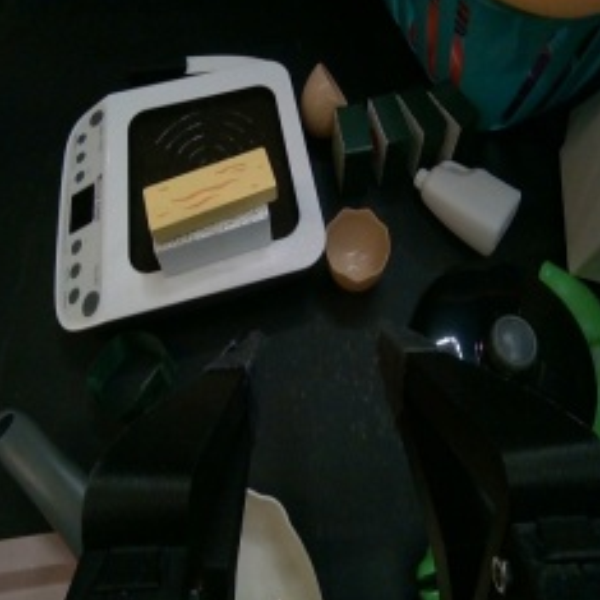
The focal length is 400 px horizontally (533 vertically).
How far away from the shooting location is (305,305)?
0.279m

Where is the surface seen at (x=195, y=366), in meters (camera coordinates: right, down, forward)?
(-0.069, 0.033, 0.263)

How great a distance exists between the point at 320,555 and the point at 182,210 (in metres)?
0.164

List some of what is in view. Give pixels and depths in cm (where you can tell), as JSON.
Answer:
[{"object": "egg sushi", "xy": [218, 202], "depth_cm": 23.2}, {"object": "white scale", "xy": [103, 164]}, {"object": "white bottle", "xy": [468, 202]}, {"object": "black pan", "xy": [486, 317]}]

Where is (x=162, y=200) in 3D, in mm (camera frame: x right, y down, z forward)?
(-80, -43, 232)

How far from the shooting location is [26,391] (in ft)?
0.825

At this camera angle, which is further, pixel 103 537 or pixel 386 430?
pixel 386 430

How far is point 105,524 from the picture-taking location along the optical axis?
63mm

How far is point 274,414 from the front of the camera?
250mm

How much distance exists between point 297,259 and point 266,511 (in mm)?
114

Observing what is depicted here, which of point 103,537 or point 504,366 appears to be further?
point 504,366

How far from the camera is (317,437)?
0.801 feet

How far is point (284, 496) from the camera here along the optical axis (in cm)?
23.1

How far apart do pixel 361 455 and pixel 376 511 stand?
0.082ft

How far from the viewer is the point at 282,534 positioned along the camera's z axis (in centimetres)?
20.9

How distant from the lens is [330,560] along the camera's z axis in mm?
217
